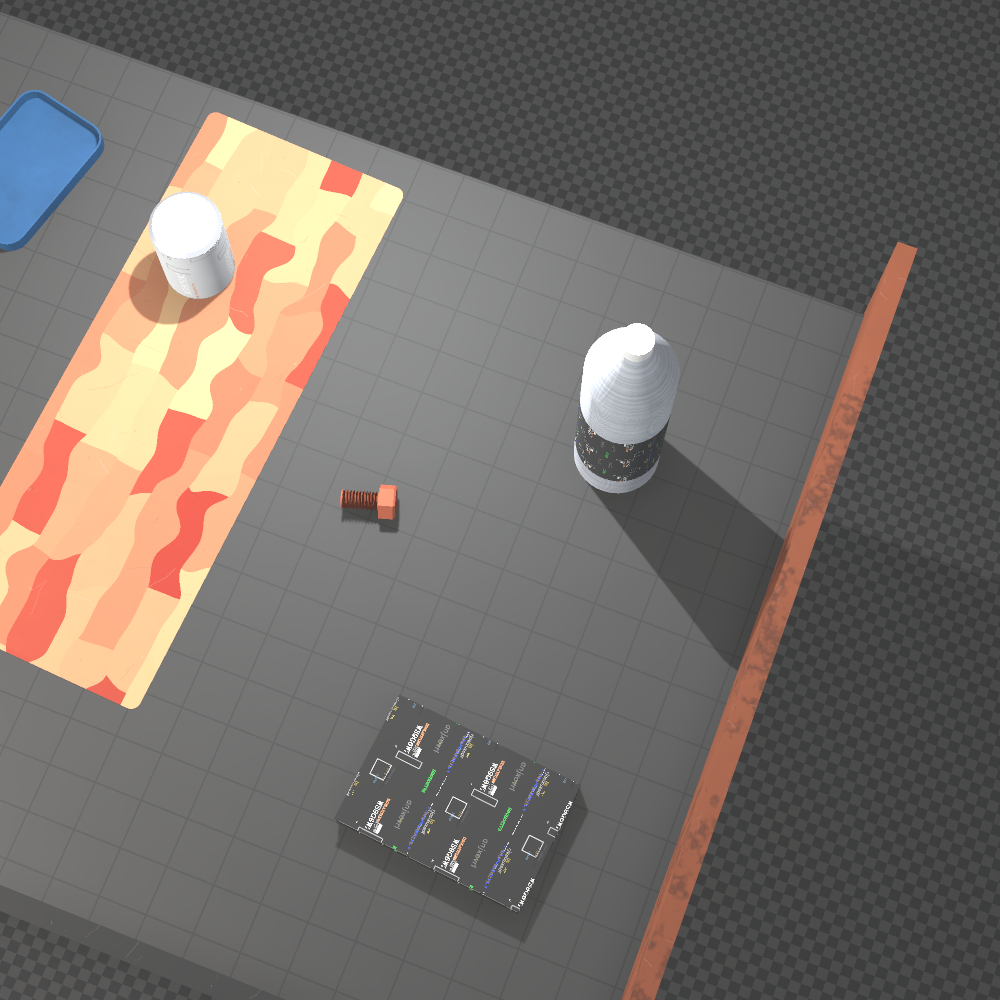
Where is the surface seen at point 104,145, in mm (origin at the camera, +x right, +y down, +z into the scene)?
(-427, -383, 2083)

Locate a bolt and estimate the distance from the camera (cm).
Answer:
(373, 501), 194.2 cm

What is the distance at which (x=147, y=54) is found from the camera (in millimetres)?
3079

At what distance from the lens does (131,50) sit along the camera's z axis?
308.1 centimetres

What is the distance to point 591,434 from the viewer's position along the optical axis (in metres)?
1.837

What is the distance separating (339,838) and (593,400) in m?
0.494

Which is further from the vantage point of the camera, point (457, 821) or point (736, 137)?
point (736, 137)

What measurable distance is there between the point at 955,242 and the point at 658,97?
518 millimetres

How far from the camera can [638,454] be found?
185.5 centimetres

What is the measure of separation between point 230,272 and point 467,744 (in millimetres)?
557

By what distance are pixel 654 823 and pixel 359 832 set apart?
286 millimetres

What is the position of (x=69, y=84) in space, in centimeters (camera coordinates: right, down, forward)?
(-47.0, -45.3, 210.4)

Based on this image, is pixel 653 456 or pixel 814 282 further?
pixel 814 282

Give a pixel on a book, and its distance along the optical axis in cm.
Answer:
(458,803), 185.3 cm

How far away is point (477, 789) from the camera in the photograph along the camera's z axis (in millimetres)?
1857

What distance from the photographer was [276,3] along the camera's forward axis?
10.193 ft

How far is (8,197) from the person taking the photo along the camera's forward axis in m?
2.061

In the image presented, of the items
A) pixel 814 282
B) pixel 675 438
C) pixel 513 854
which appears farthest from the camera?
pixel 814 282

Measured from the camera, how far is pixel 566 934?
6.032 ft
